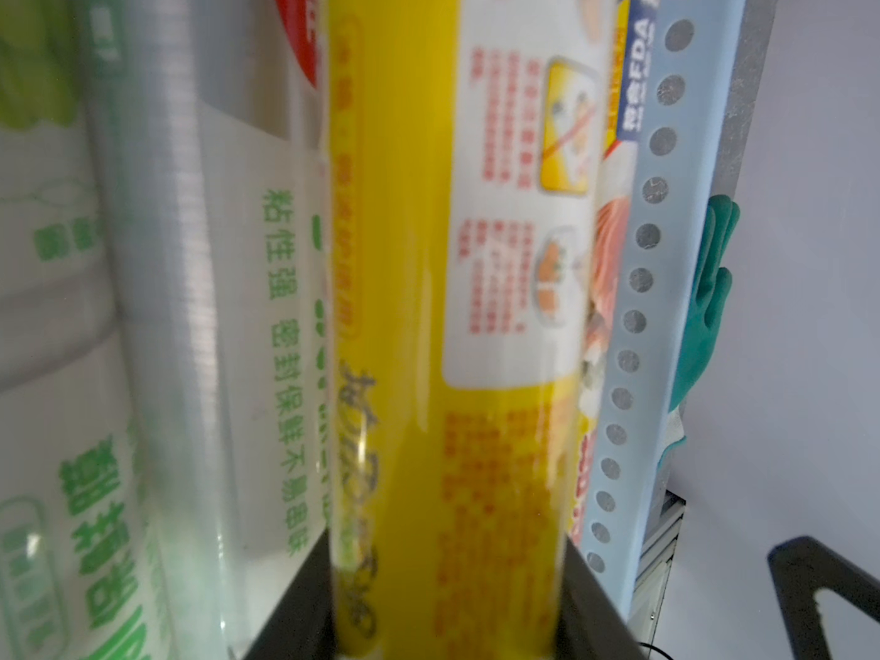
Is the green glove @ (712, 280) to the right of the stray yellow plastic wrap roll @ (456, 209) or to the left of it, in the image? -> right
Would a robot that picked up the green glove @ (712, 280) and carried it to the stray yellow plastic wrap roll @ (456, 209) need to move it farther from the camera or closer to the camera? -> closer
